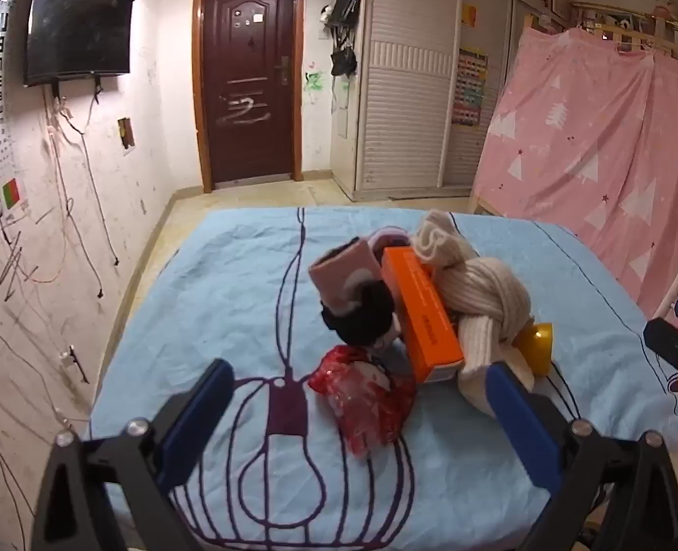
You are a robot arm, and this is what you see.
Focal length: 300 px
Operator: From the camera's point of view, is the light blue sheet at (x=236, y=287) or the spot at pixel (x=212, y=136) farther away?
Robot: the spot at pixel (x=212, y=136)
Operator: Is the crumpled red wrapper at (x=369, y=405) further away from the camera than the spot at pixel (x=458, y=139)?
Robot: no
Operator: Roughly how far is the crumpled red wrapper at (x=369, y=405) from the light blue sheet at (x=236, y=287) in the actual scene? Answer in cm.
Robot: 17.2 centimeters
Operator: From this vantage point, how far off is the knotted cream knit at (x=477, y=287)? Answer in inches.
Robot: 6.8 inches
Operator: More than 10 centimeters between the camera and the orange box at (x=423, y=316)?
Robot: yes
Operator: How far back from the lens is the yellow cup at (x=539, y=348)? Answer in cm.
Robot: 17.9 centimeters
